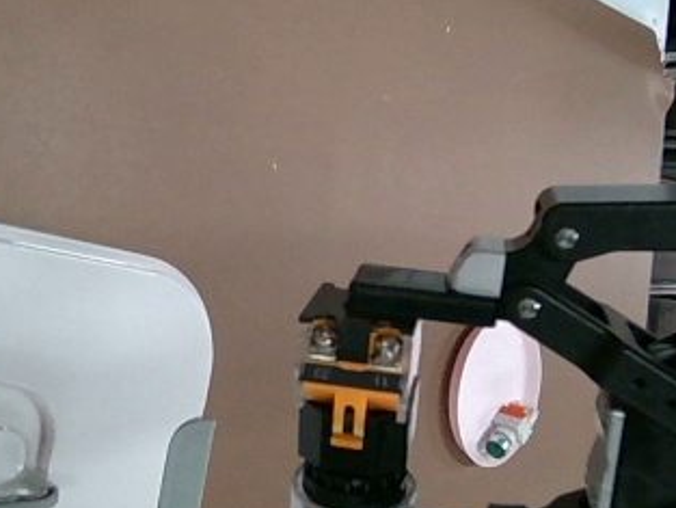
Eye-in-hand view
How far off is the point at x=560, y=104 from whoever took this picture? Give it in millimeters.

1068 mm

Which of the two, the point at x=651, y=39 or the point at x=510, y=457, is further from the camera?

the point at x=651, y=39

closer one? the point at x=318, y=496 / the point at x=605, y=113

the point at x=318, y=496

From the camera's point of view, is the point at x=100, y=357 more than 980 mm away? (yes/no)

no

